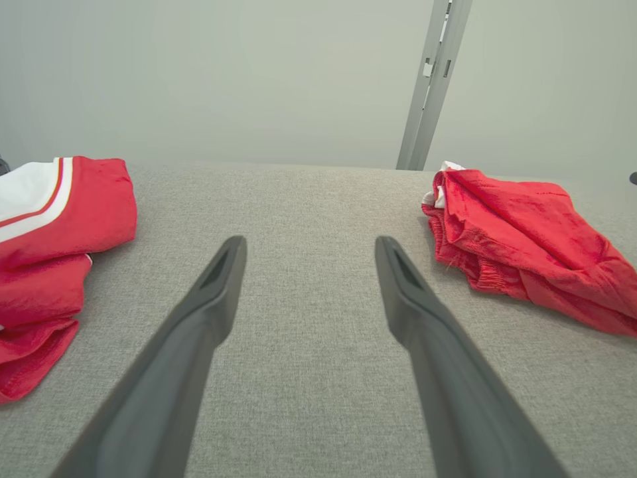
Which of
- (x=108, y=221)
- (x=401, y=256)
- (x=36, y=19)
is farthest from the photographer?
(x=36, y=19)

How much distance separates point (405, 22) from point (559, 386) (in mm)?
678

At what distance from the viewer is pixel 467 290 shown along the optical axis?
0.913ft

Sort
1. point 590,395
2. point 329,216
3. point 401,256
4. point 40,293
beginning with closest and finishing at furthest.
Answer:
point 401,256 < point 40,293 < point 590,395 < point 329,216

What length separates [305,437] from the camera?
0.182m

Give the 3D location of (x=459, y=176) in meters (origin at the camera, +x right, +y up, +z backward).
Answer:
(0.135, 0.061, -0.319)

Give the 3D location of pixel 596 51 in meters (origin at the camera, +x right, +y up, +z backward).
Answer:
(0.608, 0.411, -0.707)

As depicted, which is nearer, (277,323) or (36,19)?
(277,323)

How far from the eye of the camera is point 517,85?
735mm

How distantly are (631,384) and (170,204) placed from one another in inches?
16.58

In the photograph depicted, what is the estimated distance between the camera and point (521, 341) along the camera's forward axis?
245 millimetres

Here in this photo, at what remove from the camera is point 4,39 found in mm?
559

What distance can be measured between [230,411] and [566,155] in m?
1.002

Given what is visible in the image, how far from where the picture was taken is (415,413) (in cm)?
19.9

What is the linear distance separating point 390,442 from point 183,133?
72.8 cm

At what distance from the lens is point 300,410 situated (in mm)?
192

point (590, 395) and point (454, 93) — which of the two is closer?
point (590, 395)

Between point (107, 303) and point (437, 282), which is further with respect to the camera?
point (437, 282)

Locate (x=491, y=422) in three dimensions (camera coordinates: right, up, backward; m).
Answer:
(0.029, -0.031, -0.056)

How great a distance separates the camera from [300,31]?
62.8 cm

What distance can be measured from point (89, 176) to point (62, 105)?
0.561m

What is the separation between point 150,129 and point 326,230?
0.590 m

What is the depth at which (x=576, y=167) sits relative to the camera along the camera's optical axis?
0.871m
